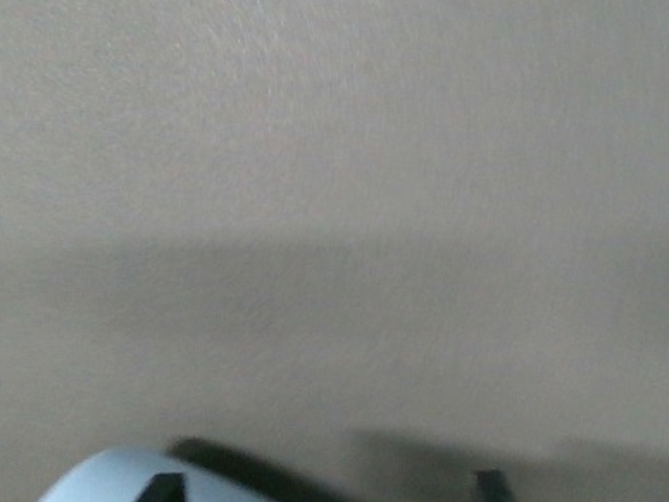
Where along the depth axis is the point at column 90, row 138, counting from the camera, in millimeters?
223

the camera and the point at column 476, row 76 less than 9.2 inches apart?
Yes.

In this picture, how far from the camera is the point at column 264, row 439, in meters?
0.218

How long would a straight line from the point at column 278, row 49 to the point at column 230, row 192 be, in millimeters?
45

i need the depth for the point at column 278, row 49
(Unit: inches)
7.5

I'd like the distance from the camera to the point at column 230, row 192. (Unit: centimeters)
20.6

